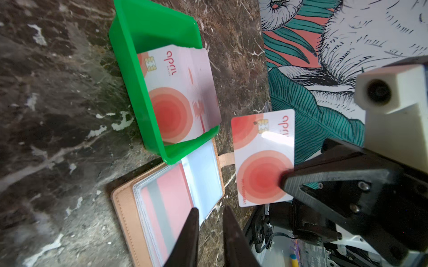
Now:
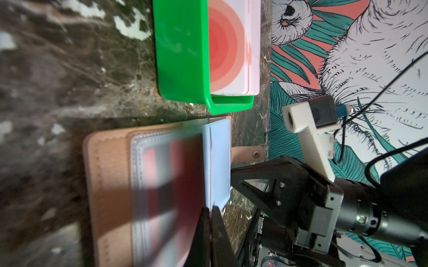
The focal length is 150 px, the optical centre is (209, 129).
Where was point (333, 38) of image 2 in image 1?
[327, 10]
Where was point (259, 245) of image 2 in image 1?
[268, 224]
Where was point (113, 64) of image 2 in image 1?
[116, 149]
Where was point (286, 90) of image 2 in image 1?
[286, 74]
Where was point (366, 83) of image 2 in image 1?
[369, 51]
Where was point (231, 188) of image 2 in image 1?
[226, 185]
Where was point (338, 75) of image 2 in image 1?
[338, 48]
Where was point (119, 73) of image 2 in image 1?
[120, 151]
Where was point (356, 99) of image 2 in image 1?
[361, 69]
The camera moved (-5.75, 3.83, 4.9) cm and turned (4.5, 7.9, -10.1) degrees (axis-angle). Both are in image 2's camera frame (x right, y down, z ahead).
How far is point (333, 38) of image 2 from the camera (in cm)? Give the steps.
In image 1: (327, 10)
Lens distortion: small, but non-square pixels can throw off triangulation
Depth: about 51.1 cm
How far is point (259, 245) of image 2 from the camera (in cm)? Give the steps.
In image 1: (268, 224)
Lens distortion: small, but non-square pixels can throw off triangulation
Depth: about 33.1 cm
